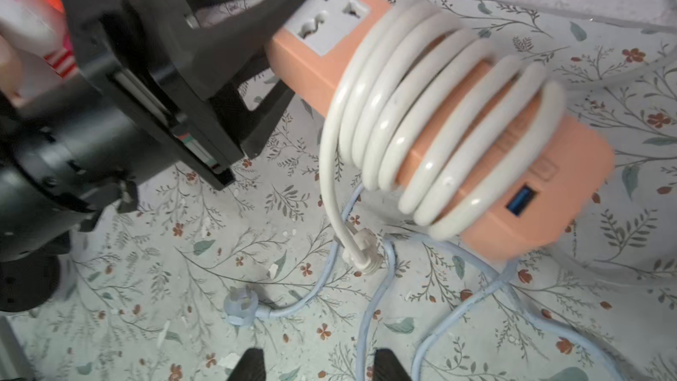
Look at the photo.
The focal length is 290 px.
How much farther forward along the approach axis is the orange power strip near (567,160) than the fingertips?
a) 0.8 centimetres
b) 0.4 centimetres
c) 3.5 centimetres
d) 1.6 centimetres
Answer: c)
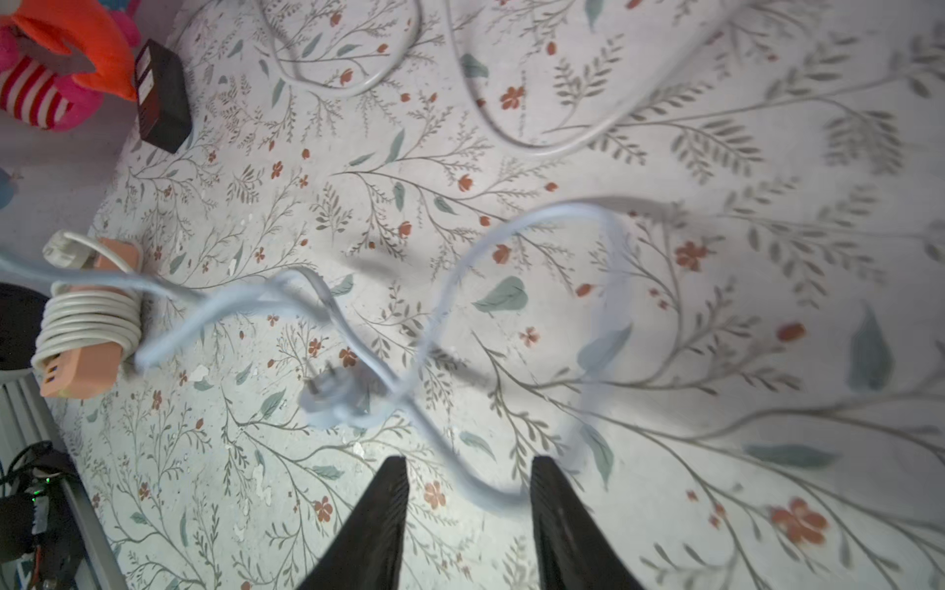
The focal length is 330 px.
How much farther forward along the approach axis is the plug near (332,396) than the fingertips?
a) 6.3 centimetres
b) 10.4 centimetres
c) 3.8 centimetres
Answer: b)
